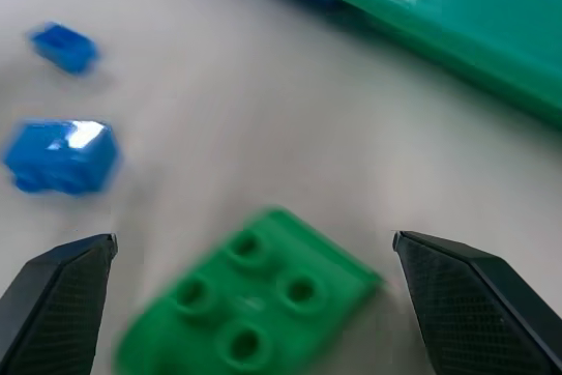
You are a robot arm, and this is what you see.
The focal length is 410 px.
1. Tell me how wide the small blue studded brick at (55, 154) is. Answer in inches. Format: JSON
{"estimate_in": 0.9}
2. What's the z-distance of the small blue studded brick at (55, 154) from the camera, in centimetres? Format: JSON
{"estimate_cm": 12.8}
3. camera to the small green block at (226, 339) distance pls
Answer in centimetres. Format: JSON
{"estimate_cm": 8.6}
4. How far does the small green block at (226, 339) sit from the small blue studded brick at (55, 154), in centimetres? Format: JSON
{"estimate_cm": 8.2}
